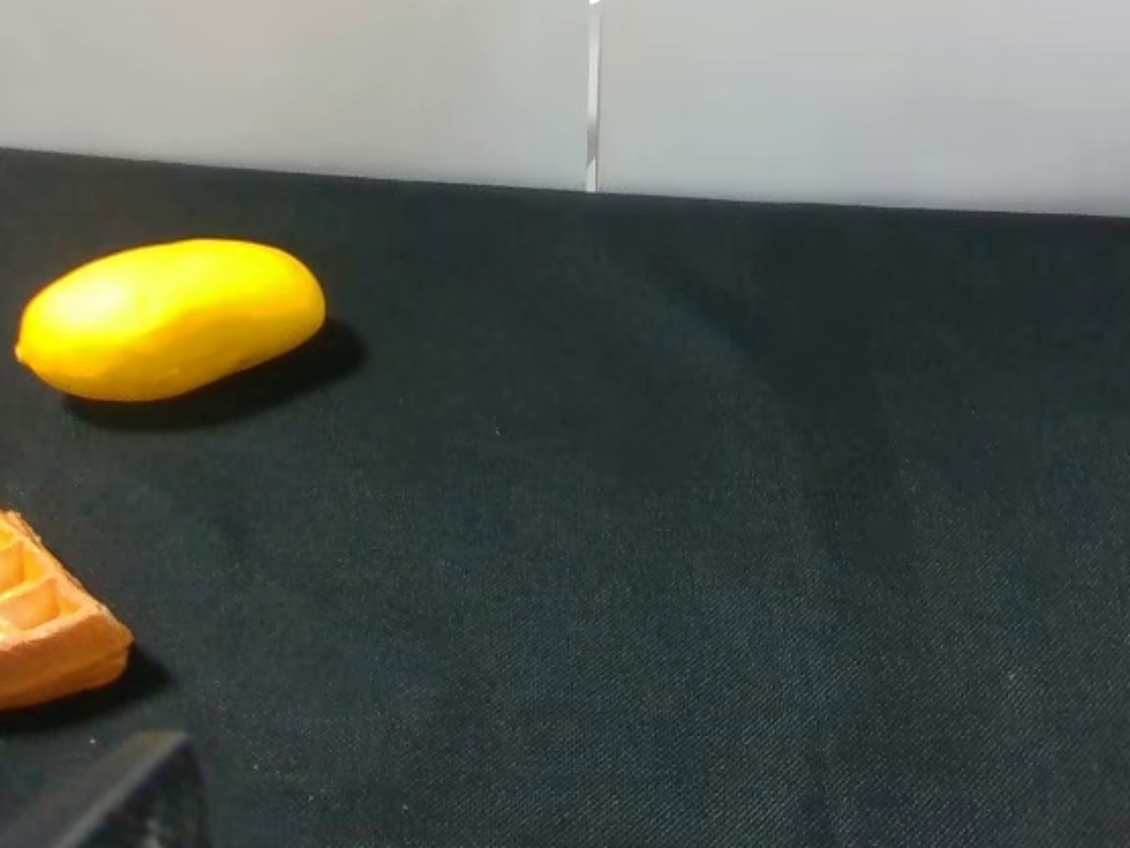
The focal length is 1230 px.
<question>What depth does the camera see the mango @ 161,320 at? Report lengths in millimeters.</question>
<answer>I'd say 462 mm.</answer>
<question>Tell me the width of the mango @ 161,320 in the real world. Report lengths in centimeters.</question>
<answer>I'd estimate 5.6 cm.</answer>
